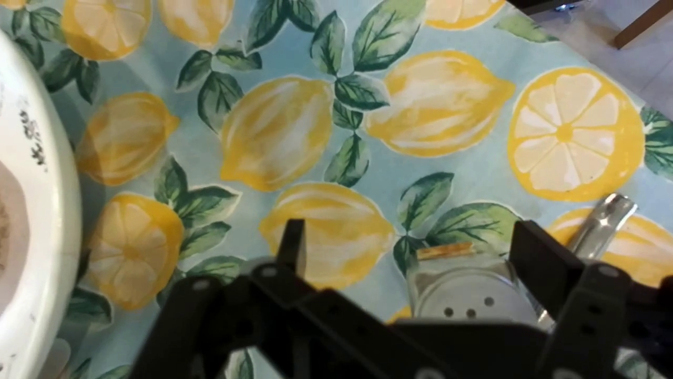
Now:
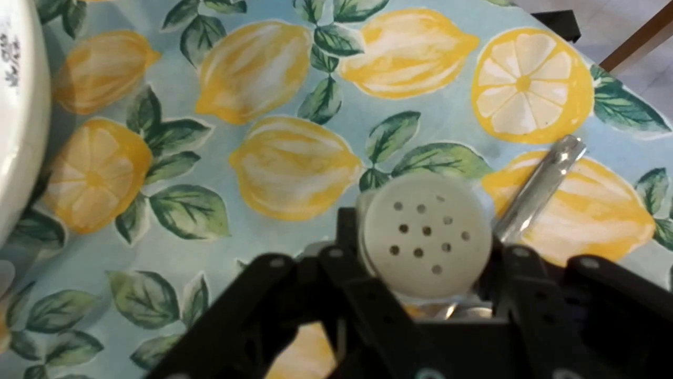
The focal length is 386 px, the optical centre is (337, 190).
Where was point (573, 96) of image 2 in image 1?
[621, 144]
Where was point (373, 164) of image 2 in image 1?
[407, 231]
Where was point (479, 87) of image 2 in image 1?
[516, 139]
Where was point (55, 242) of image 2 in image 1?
[102, 316]
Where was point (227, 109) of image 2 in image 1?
[252, 174]
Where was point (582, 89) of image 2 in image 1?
[631, 137]
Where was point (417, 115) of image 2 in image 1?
[450, 176]
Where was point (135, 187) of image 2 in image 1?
[171, 262]
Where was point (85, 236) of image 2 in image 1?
[130, 312]
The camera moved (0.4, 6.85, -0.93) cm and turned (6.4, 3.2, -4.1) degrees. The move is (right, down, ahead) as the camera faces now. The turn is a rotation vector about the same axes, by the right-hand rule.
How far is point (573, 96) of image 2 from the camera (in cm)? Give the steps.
Same point in image 1: (621, 144)
Lens distortion: small
With the camera's turn undone = (621, 144) rotated by (-6.4, -3.2, 4.1) degrees = (589, 207)
Parallax in y = 207 - 96 = 111 px
Pixels from centre = 207 - 190 = 17 px
Depth = (focal length * move down - pixels from centre * move ahead) / parallax = (386 * 6.85 - 17 * (-0.93)) / 111 = (2644.1 - (-15.81)) / 111 = 2659.91 / 111 = 24.0 cm
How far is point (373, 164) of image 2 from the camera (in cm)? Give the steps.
Same point in image 1: (407, 231)
Lens distortion: small
With the camera's turn undone = (407, 231) rotated by (-6.4, -3.2, 4.1) degrees = (381, 279)
Parallax in y = 279 - 164 = 115 px
Pixels from centre = 279 - 190 = 89 px
Depth = (focal length * move down - pixels from centre * move ahead) / parallax = (386 * 6.85 - 89 * (-0.93)) / 115 = (2644.1 - (-82.77)) / 115 = 2726.87 / 115 = 23.7 cm
